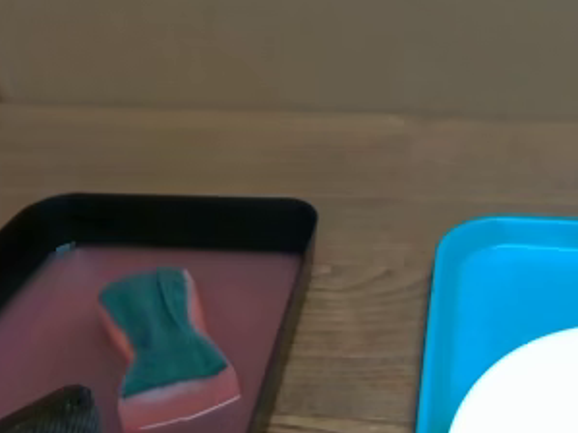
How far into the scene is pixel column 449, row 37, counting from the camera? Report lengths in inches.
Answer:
22.3in
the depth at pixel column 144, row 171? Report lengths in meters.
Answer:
0.552m
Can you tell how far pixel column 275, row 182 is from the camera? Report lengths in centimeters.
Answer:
51.3cm
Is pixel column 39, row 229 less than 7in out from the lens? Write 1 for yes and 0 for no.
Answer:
0
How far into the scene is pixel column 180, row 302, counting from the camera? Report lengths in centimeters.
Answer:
35.4cm
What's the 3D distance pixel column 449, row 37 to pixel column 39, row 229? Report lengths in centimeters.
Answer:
37.5cm
